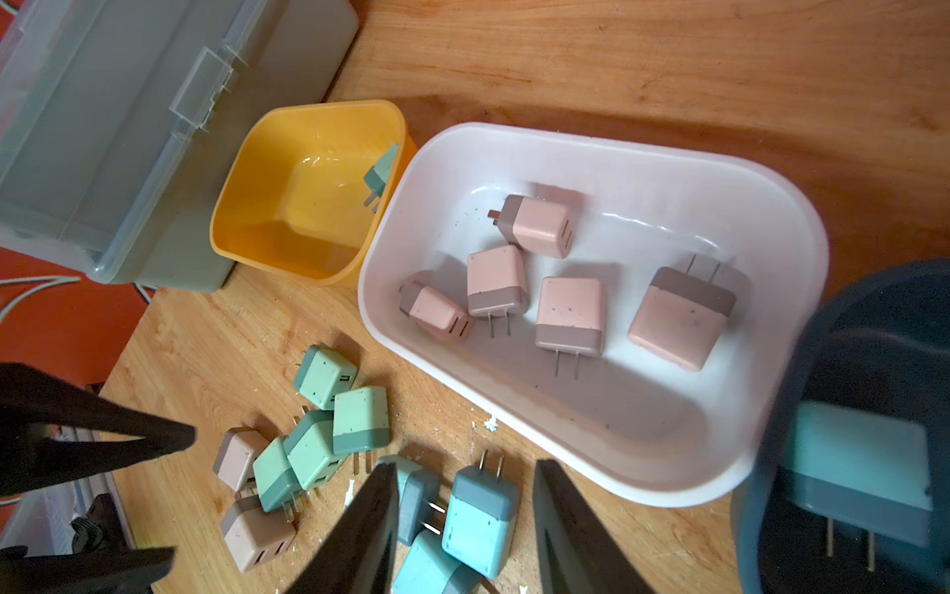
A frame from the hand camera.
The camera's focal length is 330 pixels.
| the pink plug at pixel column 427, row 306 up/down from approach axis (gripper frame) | Down: 1.3 inches |
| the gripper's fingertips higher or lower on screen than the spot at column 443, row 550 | Higher |
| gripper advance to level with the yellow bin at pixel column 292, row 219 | 13.5 inches |
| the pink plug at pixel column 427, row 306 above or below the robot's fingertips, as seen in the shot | Above |
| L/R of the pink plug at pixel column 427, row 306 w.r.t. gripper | Left |
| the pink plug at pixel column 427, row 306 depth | 9.7 inches |
